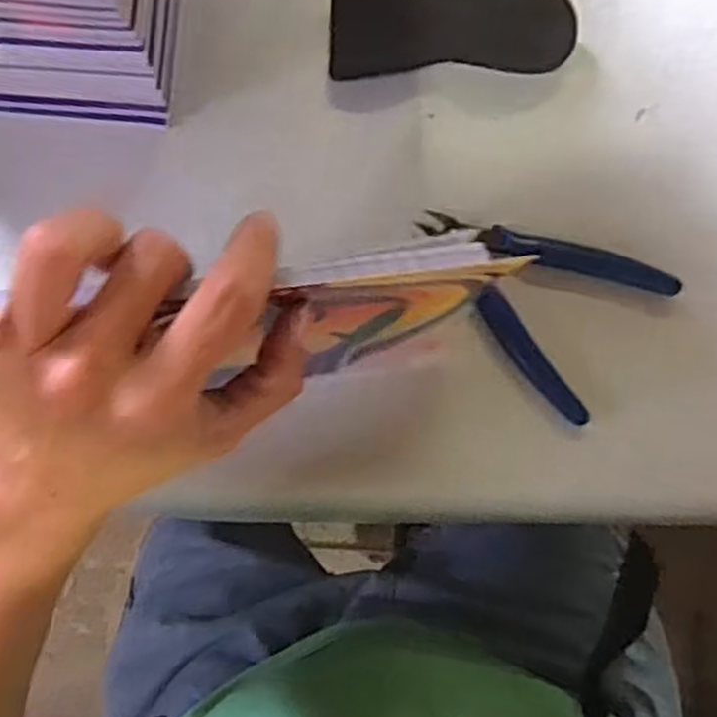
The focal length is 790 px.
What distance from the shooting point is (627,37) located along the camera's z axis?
43.2 centimetres

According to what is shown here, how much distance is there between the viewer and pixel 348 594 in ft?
1.727

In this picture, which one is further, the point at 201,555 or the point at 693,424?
the point at 201,555

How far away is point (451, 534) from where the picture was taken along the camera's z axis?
0.588 m

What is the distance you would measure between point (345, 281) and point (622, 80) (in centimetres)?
25.2

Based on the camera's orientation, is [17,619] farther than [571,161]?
No

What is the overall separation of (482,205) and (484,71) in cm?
6.8

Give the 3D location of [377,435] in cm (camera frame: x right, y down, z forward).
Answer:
(0.9, 3.9, 39.4)

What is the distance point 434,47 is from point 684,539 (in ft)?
3.692

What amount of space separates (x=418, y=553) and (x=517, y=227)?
287 mm

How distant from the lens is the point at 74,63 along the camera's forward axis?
372 mm

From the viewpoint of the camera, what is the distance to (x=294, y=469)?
0.388m

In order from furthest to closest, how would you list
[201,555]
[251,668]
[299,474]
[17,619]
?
[201,555], [251,668], [299,474], [17,619]

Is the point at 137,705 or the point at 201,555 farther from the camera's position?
the point at 201,555

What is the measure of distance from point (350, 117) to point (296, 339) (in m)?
0.188

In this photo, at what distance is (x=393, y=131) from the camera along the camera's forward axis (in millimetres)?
412

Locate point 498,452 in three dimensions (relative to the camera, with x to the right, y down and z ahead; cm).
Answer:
(6.8, 4.7, 39.5)

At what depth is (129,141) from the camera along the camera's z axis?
398 millimetres

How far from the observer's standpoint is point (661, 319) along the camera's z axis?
0.407m

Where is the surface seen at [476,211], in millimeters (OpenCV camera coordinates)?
(57, -72, 407)

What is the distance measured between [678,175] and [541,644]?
31.8 cm

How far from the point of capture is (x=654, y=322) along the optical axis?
1.334 ft

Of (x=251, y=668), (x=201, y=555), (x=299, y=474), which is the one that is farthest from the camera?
(x=201, y=555)
